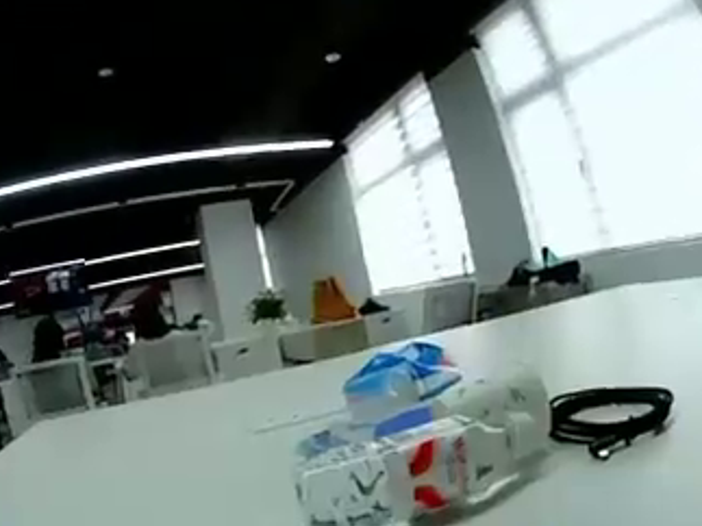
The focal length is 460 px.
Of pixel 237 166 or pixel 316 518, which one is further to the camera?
pixel 237 166

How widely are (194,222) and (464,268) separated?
3.16 metres

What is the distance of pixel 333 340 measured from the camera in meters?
3.58

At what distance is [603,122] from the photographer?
7.720ft

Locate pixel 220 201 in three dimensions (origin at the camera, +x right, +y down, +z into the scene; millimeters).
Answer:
(-1537, -763, 5315)

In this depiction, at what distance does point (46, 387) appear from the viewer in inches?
83.61

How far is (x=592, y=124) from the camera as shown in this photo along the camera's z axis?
7.960 feet

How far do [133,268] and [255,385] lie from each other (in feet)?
14.64

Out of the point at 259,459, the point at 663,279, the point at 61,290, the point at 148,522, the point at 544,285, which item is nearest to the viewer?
the point at 148,522

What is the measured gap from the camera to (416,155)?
4.10 meters

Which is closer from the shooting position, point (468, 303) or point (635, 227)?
point (635, 227)

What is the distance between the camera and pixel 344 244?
5.36 meters

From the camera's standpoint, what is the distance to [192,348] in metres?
2.71

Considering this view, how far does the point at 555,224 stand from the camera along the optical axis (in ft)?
9.27

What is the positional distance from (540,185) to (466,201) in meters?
0.74

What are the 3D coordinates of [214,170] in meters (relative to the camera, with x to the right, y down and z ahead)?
(-1.507, -1.067, 4.944)

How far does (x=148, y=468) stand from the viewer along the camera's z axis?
1.446 feet

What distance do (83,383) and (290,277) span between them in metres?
3.79

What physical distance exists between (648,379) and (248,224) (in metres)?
5.23

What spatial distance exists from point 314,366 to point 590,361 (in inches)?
24.92

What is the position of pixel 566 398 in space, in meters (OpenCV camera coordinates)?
(0.227, 0.131, 0.424)

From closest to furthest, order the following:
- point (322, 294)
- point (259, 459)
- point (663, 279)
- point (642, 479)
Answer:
point (642, 479), point (259, 459), point (663, 279), point (322, 294)

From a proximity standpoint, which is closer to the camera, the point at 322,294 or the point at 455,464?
the point at 455,464
